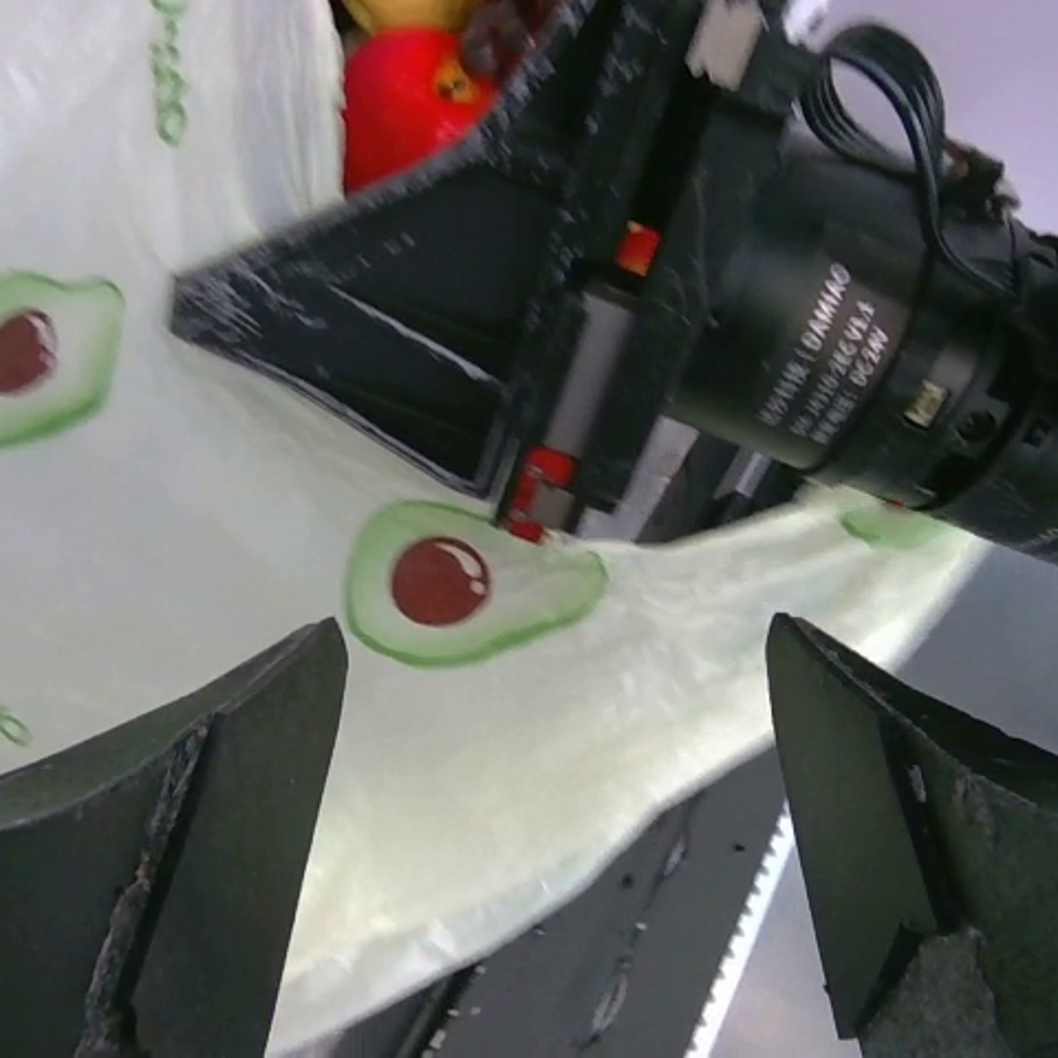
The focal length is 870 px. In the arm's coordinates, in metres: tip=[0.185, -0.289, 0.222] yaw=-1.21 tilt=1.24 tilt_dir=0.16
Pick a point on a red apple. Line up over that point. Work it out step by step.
Red apple: pixel (411, 93)
Spot straight below the gripper: (267, 727)
Gap right in the image ≈ 0.009 m
Gap up in the image ≈ 0.228 m
Image right, in the arm's axes = (cos(yaw), sin(yaw)) = (cos(-1.21), sin(-1.21)) = (0.353, -0.936)
Image up, in the arm's axes = (-sin(yaw), cos(yaw)) = (0.936, 0.353)
Move = gap right × image right + gap up × image up = 0.009 × (0.353, -0.936) + 0.228 × (0.936, 0.353) = (0.217, 0.072) m
Target = tip + move = (0.185, -0.289) + (0.217, 0.072) = (0.402, -0.217) m
Distance to move = √(0.217² + 0.072²) = 0.229 m
Lined up before moving (within 0.02 m)? 0.229 ≥ 0.02, so no
